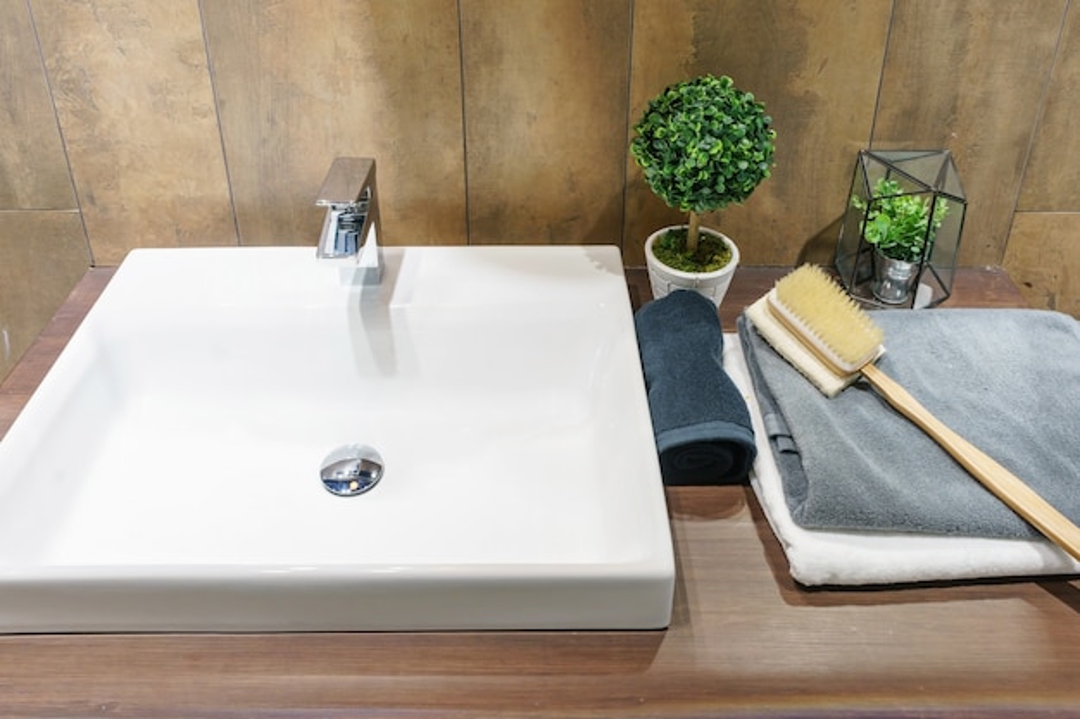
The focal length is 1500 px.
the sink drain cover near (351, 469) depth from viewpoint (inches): 67
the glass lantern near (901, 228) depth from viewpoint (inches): 70
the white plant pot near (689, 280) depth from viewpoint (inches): 69
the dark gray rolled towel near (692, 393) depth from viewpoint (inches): 63
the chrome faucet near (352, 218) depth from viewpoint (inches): 68
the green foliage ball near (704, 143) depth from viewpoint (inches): 65
